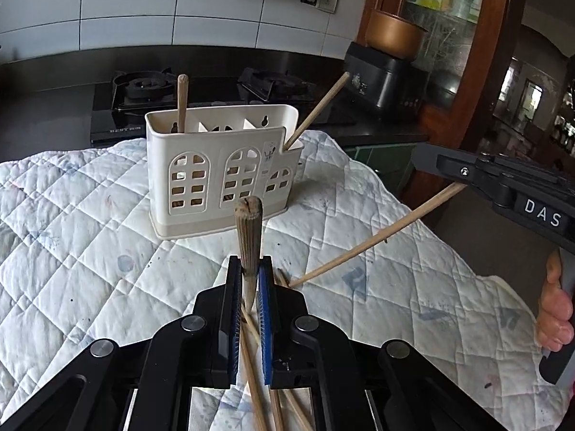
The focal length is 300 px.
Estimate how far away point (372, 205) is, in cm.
48.3
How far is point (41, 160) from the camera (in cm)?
43.2
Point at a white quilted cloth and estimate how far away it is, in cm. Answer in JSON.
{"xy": [62, 261], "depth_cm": 29.2}
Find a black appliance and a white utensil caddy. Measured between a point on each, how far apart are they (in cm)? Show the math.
Black appliance: pixel (385, 84), depth: about 87.9 cm
White utensil caddy: pixel (228, 155), depth: about 31.6 cm
Offset across the image: about 57.2 cm
Depth offset = 87.9 - 31.6 = 56.3 cm
Total distance = sqrt(offset across the image^2 + depth offset^2) = sqrt(57.2^2 + 56.3^2) = 80.3 cm
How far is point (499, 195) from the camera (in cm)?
10.6
